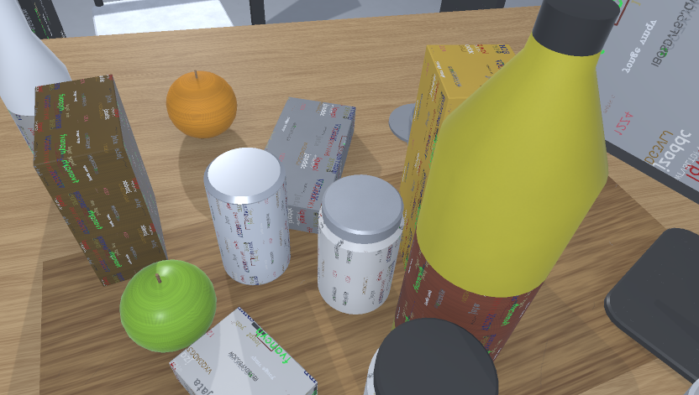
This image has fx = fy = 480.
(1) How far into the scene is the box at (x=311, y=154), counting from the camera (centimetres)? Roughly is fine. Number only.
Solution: 53
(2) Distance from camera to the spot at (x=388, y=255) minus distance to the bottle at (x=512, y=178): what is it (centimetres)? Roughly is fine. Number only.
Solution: 16
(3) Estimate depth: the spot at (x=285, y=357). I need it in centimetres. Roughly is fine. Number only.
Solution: 38
